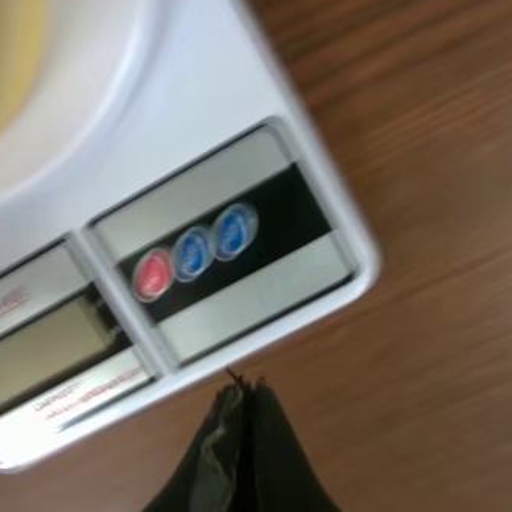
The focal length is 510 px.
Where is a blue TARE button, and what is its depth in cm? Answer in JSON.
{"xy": [233, 231], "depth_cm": 15.5}
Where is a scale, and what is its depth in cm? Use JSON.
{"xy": [143, 238], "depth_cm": 15.7}
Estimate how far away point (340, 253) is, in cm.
15.5
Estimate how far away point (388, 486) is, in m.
0.18
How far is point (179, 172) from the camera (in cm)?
15.2
